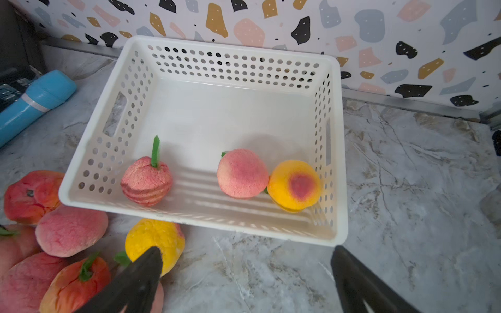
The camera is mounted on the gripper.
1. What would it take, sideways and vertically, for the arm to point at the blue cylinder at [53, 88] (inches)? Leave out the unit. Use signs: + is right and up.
-13.5, 1.9
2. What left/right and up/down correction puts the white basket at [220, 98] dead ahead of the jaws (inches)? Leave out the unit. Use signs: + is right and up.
-2.1, 1.1
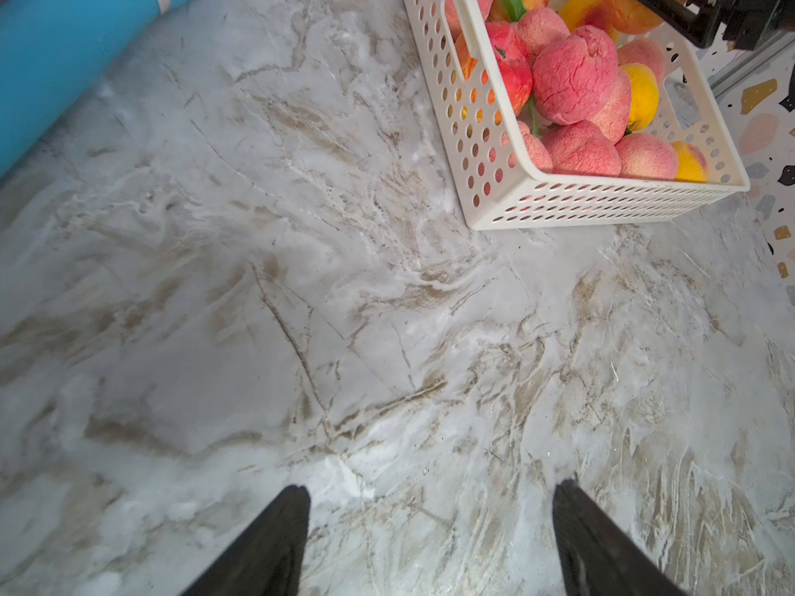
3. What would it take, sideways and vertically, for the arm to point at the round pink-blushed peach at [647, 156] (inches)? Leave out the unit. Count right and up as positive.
7.8, 2.6
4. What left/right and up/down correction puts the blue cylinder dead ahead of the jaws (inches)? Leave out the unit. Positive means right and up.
-6.8, 4.6
